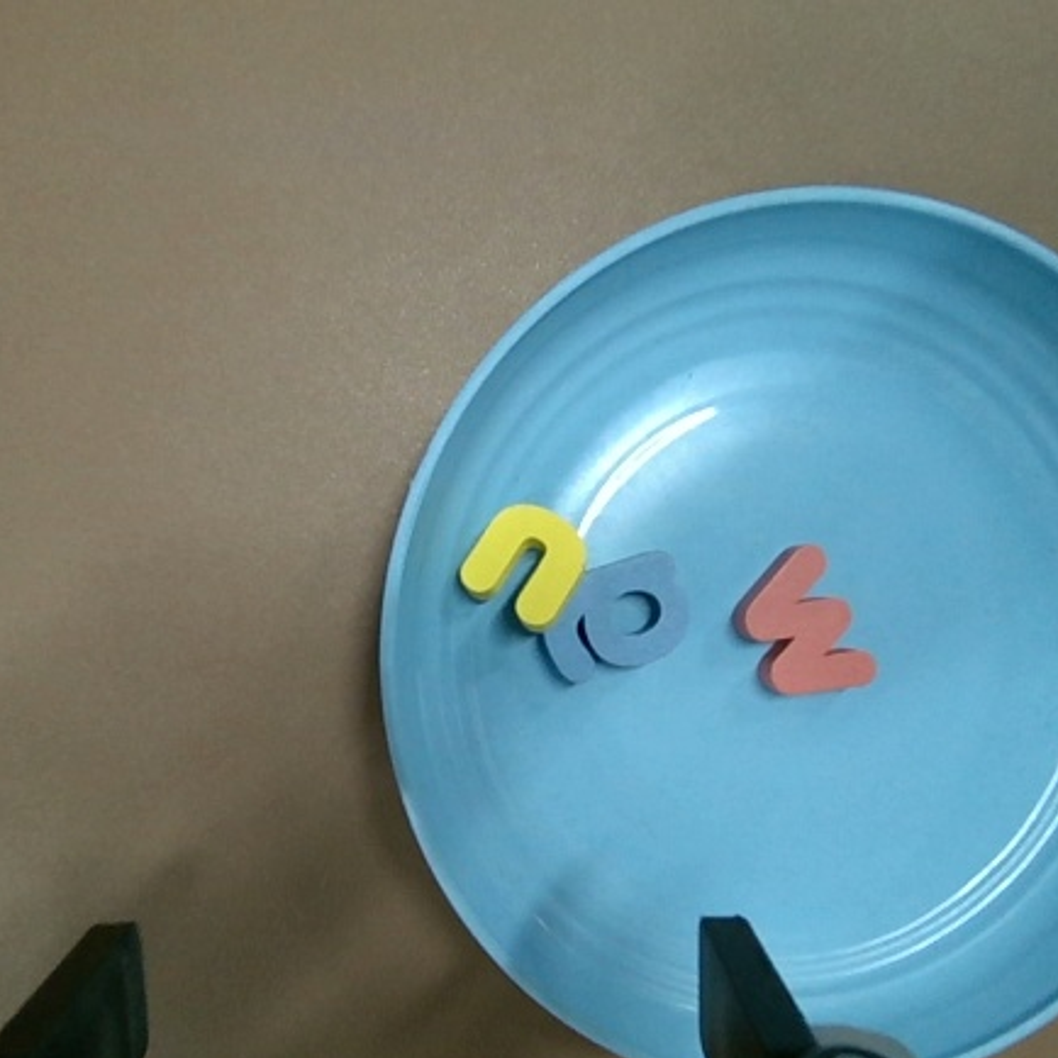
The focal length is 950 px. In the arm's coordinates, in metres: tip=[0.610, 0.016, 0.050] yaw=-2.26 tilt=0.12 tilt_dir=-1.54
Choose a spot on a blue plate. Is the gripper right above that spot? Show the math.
Blue plate: at (866, 376)
Where the gripper would land: (415, 838)
Gap right in the image ≈ 0.107 m
Gap up in the image ≈ 0.105 m
Image right, in the arm's axes = (cos(yaw), sin(yaw)) = (cos(-2.26), sin(-2.26)) = (-0.636, -0.772)
Image up, in the arm's axes = (-sin(yaw), cos(yaw)) = (0.772, -0.636)
Move = gap right × image right + gap up × image up = 0.107 × (-0.636, -0.772) + 0.105 × (0.772, -0.636) = (0.013, -0.149) m
Target = tip + move = (0.610, 0.016) + (0.013, -0.149) = (0.623, -0.133) m
Length of the move = √(0.013² + (-0.149)²) = 0.150 m
Lined up (within 0.02 m)? 0.150 ≥ 0.02, so no
